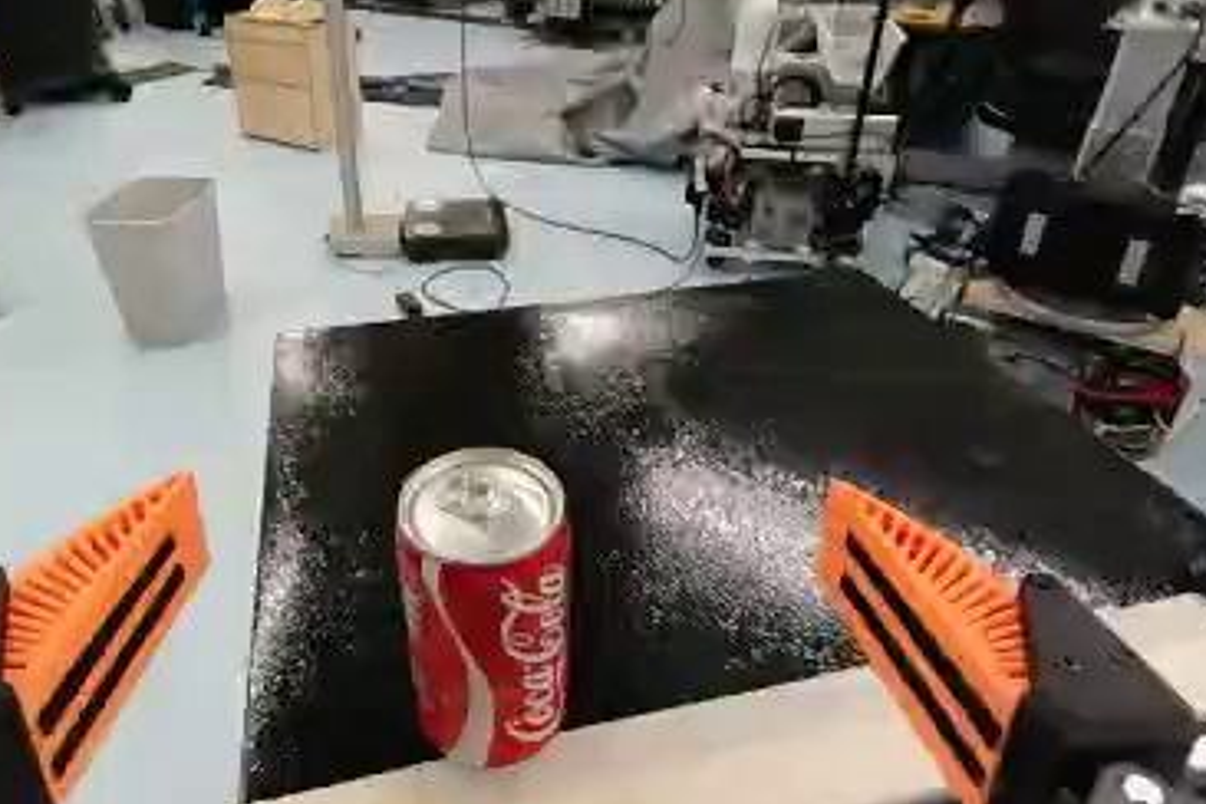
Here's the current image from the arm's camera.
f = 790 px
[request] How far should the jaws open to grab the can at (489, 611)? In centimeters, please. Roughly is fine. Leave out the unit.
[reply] 6
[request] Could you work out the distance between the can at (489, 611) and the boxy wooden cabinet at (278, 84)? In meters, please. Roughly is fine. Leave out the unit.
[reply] 3.66
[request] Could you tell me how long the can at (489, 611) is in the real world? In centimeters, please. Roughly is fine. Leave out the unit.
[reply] 12
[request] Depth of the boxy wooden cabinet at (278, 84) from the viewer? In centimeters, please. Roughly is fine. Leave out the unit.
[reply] 355
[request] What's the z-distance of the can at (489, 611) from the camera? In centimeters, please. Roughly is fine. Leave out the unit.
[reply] 25
